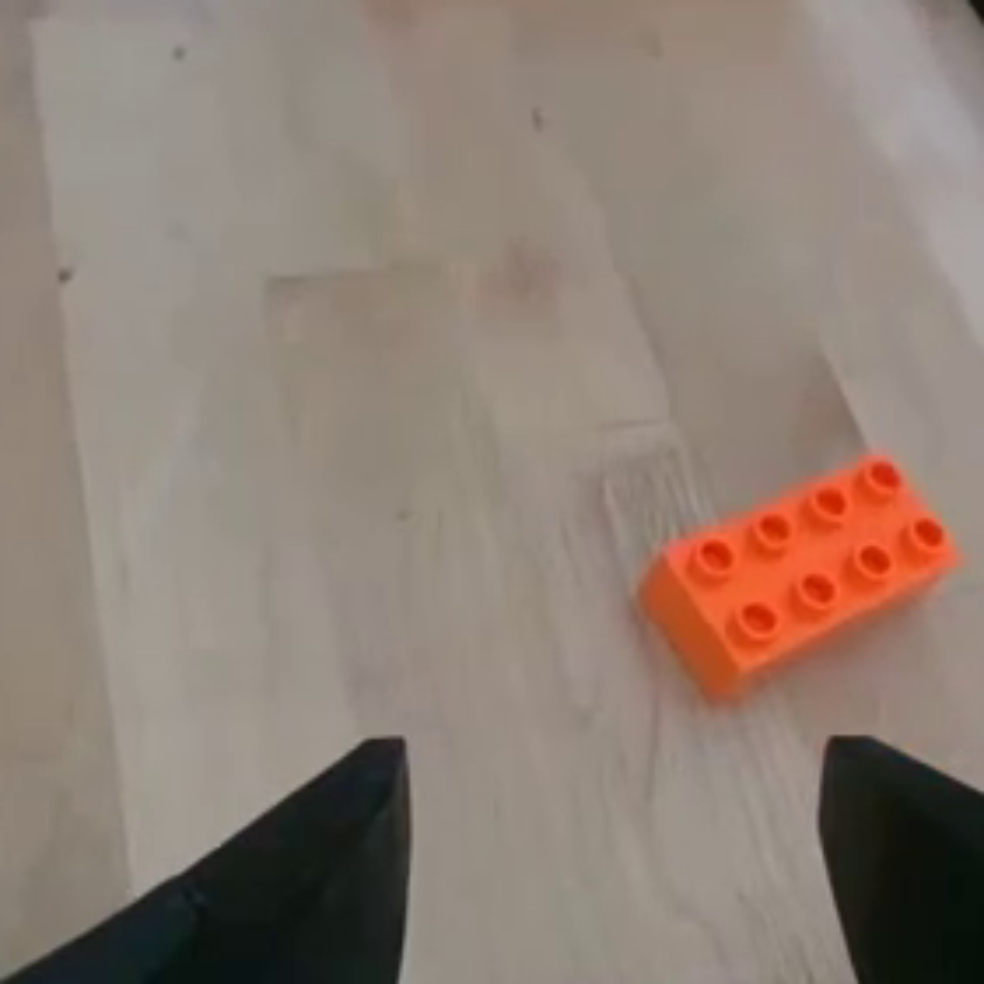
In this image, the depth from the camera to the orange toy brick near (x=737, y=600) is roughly 23.4 cm.
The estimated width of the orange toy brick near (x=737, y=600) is 3.0 cm.
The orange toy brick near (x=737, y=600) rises 2.1 cm from the tabletop.
